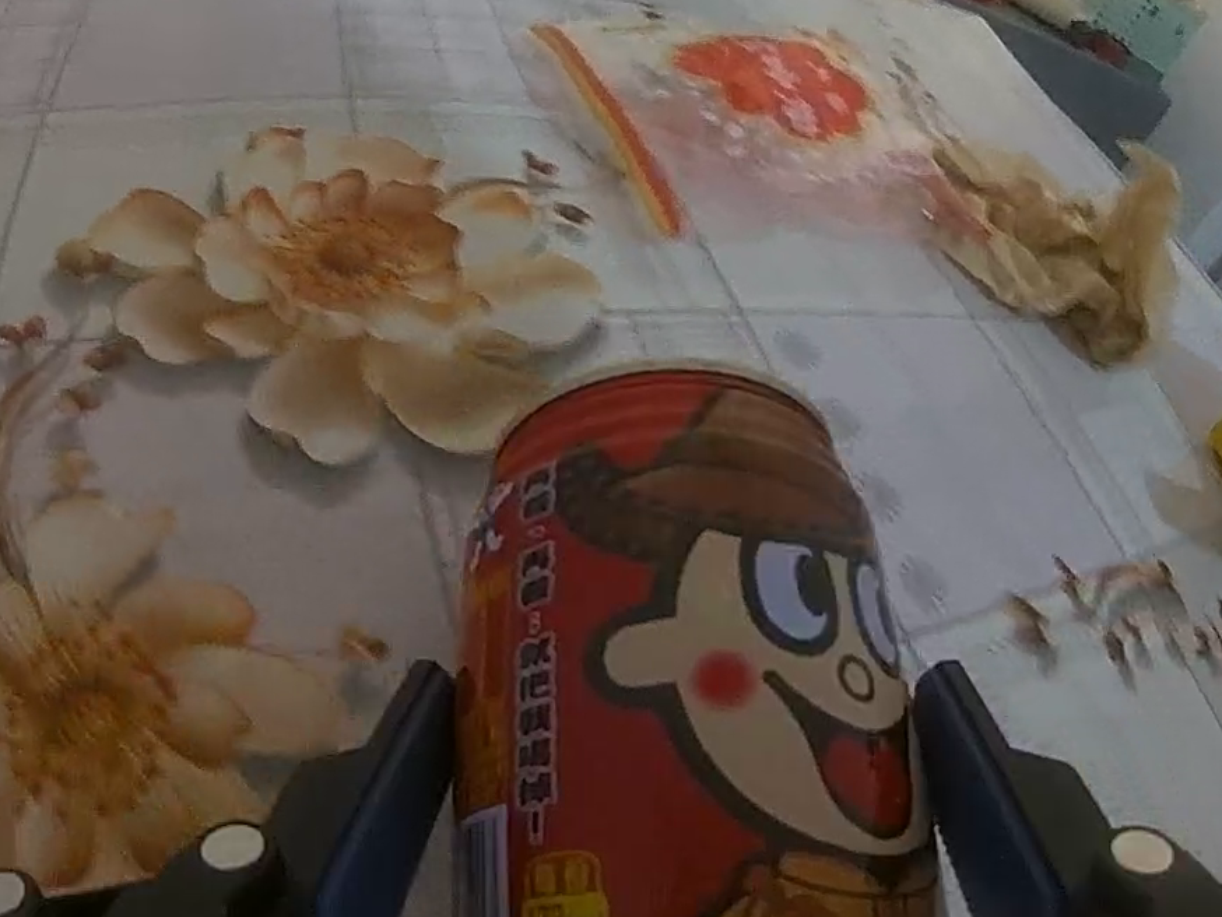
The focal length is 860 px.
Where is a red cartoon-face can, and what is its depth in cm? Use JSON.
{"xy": [692, 821], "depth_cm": 8.2}
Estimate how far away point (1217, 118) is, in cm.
112.6
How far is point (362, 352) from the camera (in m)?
0.182
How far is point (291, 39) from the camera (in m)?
0.248
